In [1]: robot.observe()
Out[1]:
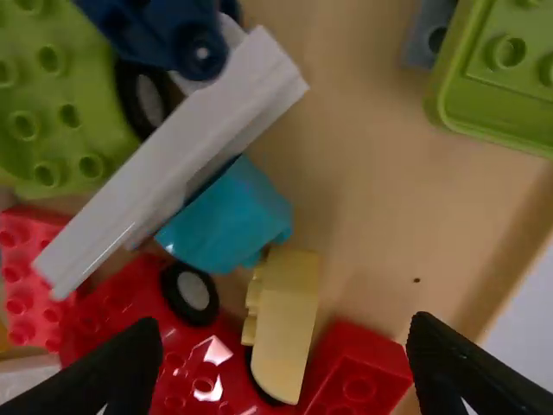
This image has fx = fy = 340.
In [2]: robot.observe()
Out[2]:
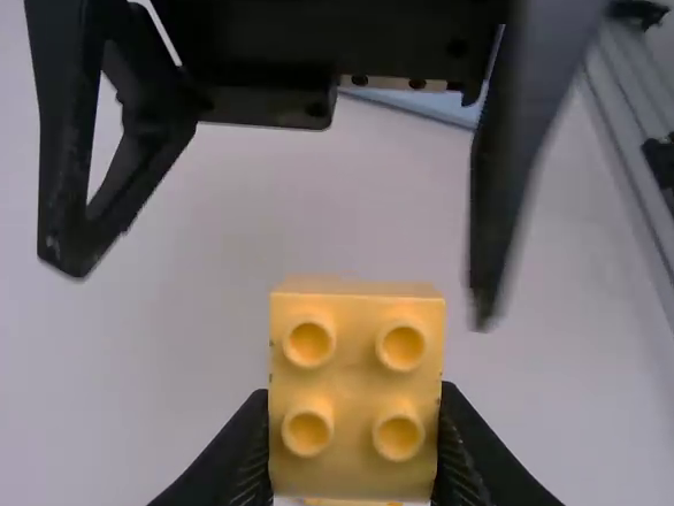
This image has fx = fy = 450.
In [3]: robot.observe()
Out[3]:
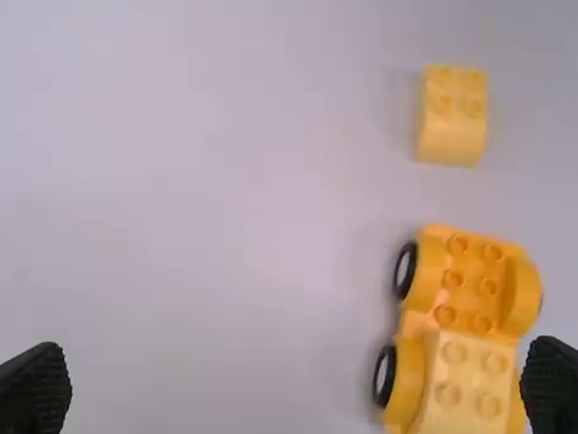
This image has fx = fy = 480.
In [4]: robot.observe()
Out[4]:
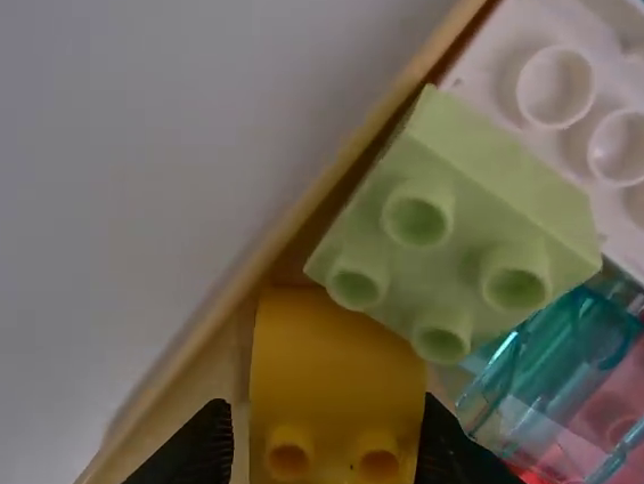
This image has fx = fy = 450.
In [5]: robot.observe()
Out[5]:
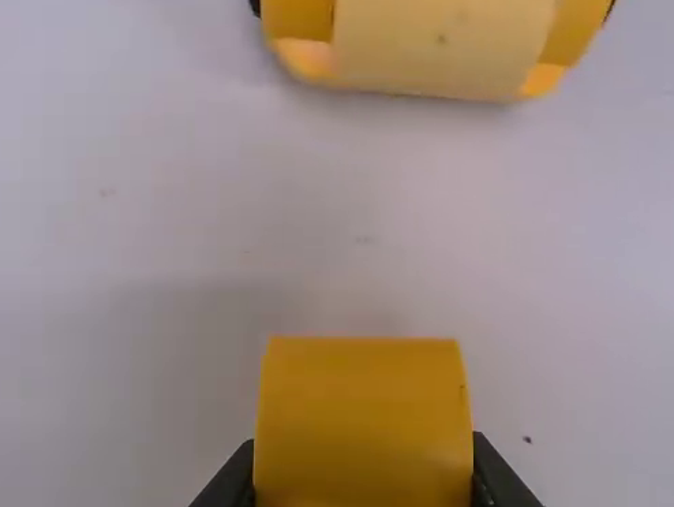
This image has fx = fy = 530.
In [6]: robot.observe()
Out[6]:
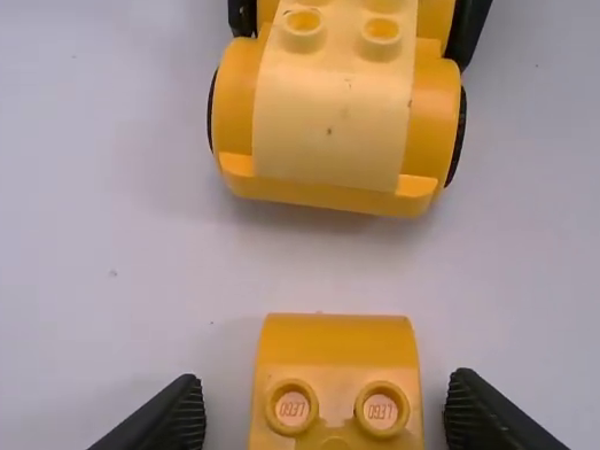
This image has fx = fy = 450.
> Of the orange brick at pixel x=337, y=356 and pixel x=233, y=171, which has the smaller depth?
The orange brick at pixel x=337, y=356
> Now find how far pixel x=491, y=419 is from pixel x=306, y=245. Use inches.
2.6 inches
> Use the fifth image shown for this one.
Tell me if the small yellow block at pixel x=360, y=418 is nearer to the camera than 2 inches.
No
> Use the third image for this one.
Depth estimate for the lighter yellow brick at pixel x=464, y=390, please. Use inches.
7.4 inches
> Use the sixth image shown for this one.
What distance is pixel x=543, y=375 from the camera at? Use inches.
4.0 inches
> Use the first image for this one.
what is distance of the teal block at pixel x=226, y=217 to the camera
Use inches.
4.2 inches
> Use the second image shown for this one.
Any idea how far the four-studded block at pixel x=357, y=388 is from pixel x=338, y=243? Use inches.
10.6 inches
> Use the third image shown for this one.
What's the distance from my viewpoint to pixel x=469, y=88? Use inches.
9.4 inches
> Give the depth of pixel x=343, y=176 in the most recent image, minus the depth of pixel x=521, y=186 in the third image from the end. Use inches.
1.3 inches
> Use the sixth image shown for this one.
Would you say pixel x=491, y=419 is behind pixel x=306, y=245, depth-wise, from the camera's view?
No
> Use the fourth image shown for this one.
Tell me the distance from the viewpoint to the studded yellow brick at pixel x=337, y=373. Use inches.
3.2 inches
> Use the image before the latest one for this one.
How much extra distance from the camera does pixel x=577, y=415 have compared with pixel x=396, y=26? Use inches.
1.7 inches
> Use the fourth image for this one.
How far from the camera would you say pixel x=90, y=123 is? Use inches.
3.8 inches
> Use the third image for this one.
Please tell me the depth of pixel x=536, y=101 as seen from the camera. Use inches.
10.2 inches
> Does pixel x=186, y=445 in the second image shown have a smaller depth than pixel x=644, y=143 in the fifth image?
No
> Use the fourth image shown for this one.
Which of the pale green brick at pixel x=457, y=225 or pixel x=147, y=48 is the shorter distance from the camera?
The pale green brick at pixel x=457, y=225
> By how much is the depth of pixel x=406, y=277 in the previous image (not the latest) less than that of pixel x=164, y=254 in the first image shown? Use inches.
1.0 inches
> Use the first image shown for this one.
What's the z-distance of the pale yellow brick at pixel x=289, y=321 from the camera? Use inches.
4.3 inches
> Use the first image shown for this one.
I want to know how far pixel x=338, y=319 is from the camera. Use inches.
6.0 inches
